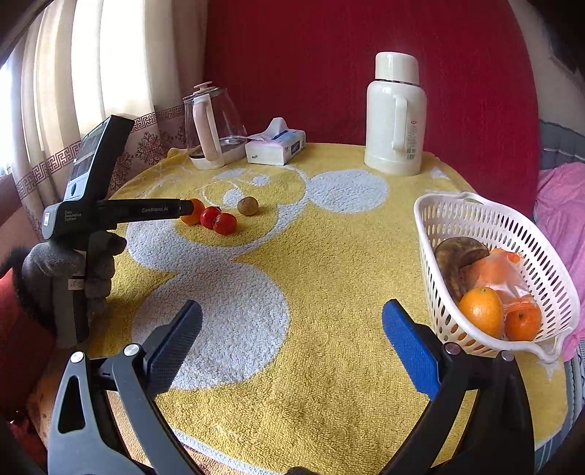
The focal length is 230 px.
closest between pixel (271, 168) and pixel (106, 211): pixel (106, 211)
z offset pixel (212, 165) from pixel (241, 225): 18 centimeters
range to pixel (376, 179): 35 centimeters
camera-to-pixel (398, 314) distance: 9 centimeters
